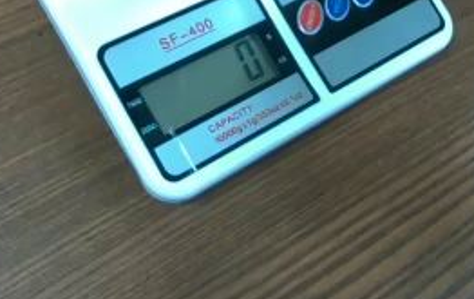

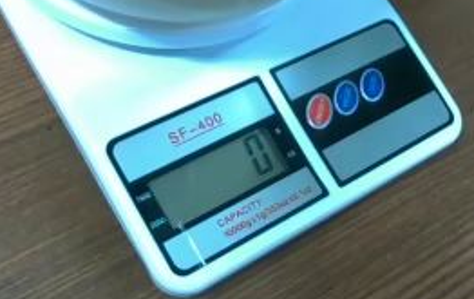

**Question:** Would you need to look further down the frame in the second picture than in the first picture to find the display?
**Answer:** yes

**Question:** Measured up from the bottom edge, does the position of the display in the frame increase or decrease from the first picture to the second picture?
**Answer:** decrease

